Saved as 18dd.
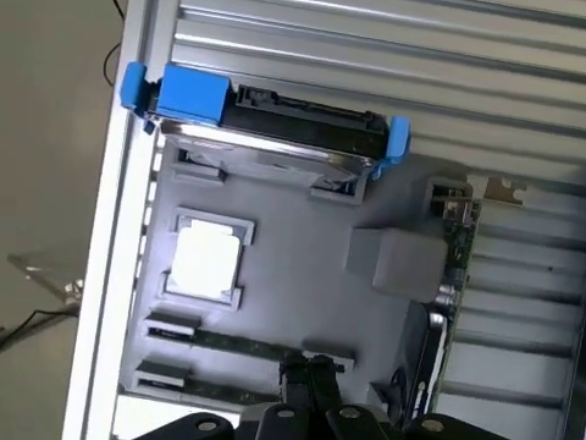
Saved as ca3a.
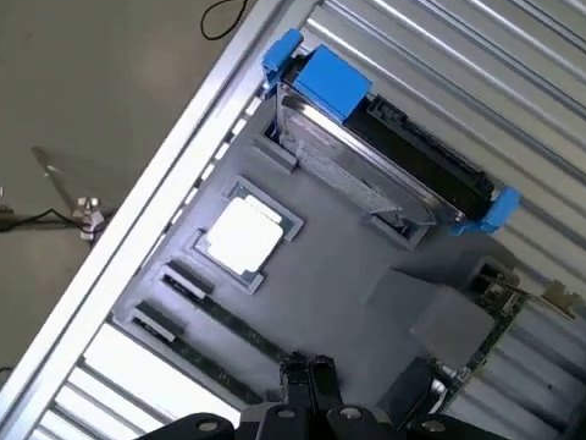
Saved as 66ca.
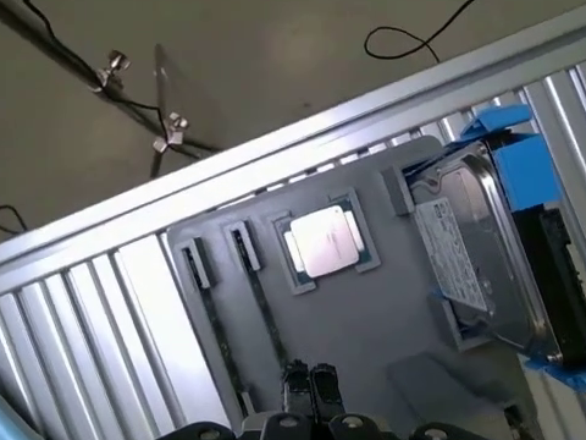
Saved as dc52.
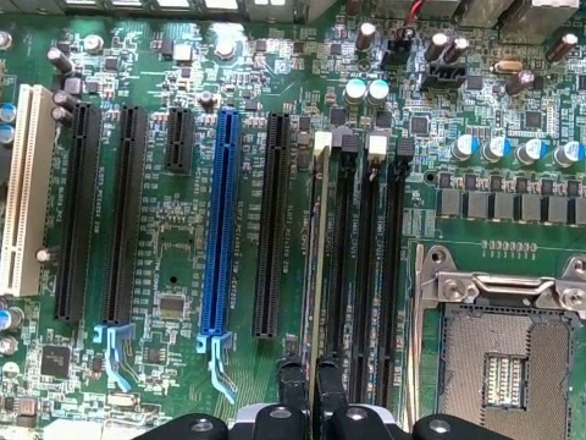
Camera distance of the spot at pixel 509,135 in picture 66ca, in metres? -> 0.199 m
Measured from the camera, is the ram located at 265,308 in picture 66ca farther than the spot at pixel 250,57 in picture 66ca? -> no
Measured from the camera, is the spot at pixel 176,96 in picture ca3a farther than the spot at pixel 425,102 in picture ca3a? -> yes
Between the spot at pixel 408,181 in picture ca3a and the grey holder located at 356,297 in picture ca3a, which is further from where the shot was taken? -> the grey holder located at 356,297 in picture ca3a
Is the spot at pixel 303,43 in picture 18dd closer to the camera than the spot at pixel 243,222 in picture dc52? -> no
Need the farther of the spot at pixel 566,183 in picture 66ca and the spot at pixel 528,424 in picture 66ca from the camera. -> the spot at pixel 566,183 in picture 66ca
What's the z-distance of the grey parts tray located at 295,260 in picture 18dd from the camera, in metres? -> 0.340 m
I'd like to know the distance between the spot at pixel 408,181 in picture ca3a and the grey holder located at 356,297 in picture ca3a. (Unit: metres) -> 0.159 m
